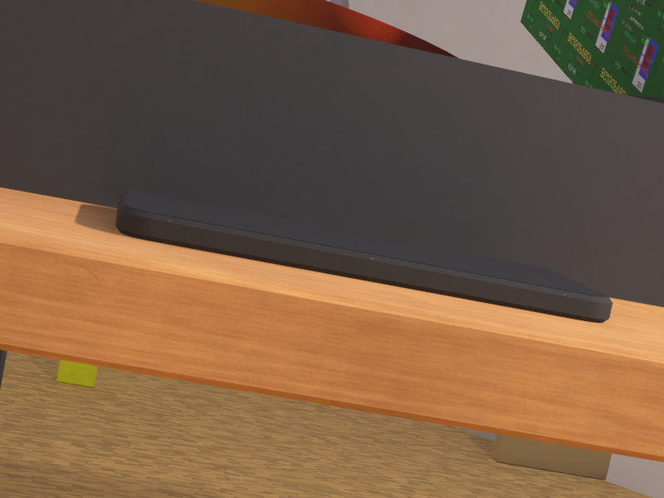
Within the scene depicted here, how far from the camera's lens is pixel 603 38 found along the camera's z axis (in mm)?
692

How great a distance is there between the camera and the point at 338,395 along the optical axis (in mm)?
358

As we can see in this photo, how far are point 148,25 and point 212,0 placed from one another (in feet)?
0.435

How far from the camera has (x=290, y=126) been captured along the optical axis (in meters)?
0.477

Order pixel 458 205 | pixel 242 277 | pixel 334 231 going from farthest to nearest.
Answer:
pixel 458 205 > pixel 334 231 > pixel 242 277

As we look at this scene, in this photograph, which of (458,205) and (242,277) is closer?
(242,277)

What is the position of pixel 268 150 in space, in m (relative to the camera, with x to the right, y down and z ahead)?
(-0.022, -0.035, 0.477)

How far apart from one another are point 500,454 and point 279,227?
10.650ft

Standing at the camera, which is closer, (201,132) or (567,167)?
(201,132)

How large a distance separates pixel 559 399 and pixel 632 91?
318mm

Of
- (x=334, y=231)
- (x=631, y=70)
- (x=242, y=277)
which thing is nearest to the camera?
(x=242, y=277)

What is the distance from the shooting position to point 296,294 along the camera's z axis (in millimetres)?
354

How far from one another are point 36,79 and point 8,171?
0.106 ft

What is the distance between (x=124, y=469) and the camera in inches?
111.88

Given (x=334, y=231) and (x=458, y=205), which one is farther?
(x=458, y=205)

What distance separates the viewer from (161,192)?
1.545 feet

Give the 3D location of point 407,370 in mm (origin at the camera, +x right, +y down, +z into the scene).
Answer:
(20, 32, 360)

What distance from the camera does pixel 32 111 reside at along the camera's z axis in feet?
1.502

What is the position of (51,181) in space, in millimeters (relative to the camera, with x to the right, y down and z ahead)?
(-96, -23, 462)

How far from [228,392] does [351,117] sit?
3.353 meters

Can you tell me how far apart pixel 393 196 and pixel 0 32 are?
14.7 centimetres

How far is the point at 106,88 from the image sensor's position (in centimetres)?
46.2

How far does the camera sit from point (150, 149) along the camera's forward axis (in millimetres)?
468
